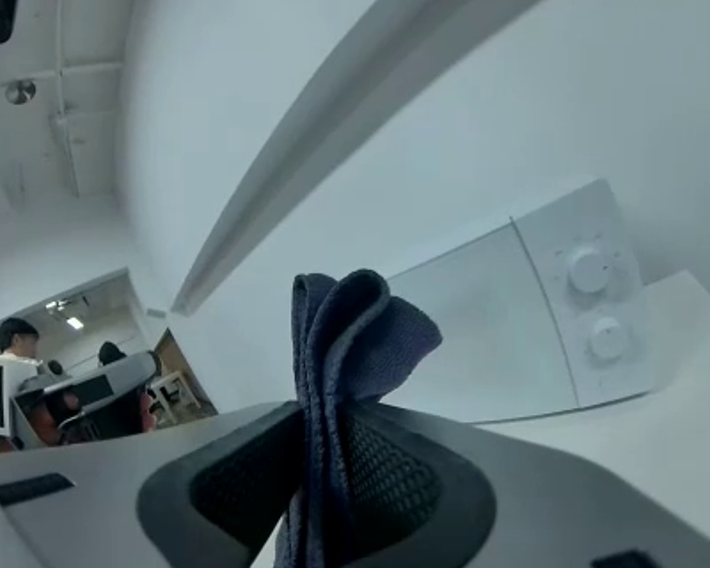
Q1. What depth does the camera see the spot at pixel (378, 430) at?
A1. 3.0in.

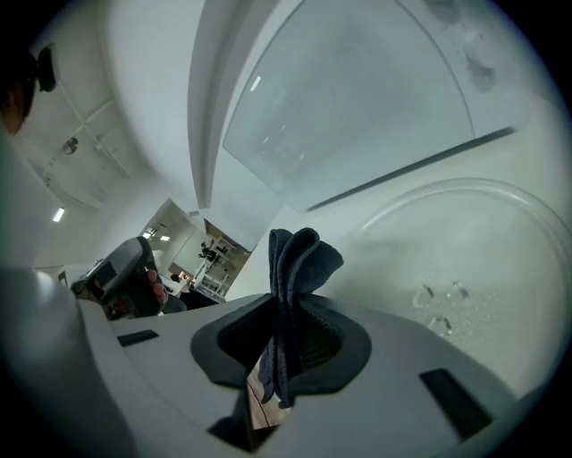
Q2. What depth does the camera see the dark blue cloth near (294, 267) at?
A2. 3.6in.

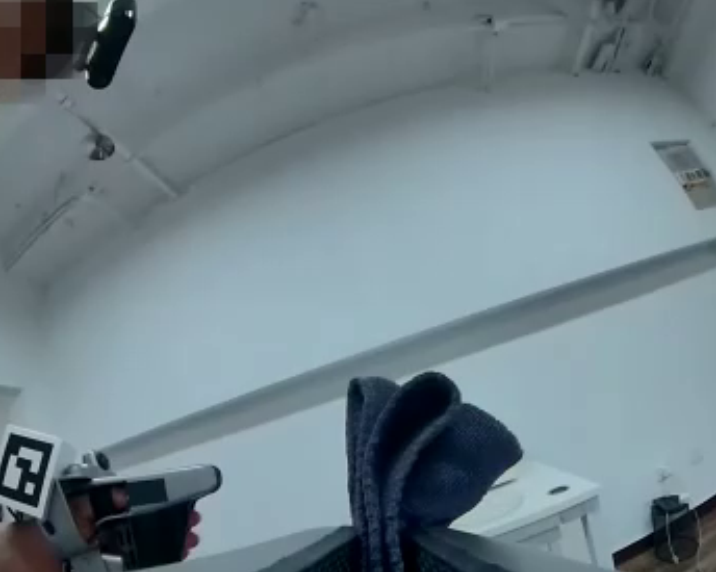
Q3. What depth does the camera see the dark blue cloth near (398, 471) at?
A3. 3.4in.

